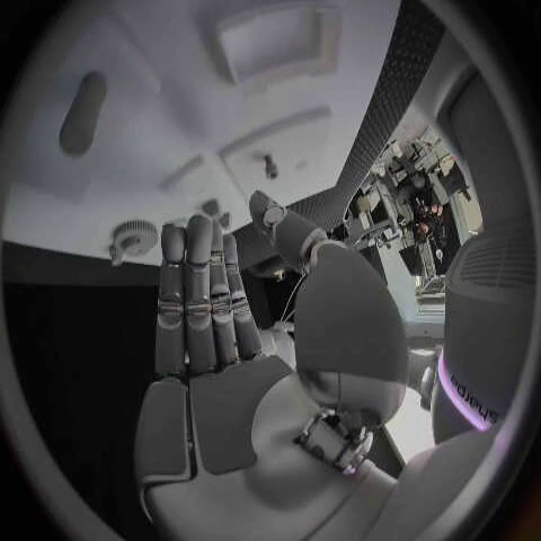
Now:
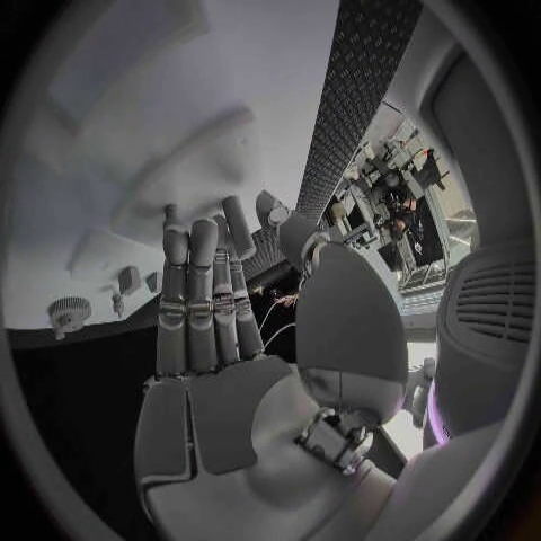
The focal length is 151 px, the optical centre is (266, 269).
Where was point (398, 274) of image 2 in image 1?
[417, 279]
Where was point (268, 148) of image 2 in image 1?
[332, 133]
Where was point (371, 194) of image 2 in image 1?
[396, 193]
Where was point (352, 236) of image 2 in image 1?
[374, 230]
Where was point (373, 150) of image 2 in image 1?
[401, 148]
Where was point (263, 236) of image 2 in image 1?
[306, 205]
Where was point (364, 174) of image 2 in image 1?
[391, 171]
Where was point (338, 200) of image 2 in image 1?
[364, 193]
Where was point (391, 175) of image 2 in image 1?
[417, 176]
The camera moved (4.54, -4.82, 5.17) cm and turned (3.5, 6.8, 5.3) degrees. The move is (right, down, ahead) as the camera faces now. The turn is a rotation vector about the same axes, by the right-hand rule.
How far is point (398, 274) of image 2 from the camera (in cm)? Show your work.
Match in image 1: (417, 279)
Lens distortion: too large to triangulate
Depth by eye ~ 229.7 cm
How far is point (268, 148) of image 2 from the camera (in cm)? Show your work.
Match in image 1: (332, 133)
Lens distortion: too large to triangulate
Depth by eye ~ 9.9 cm
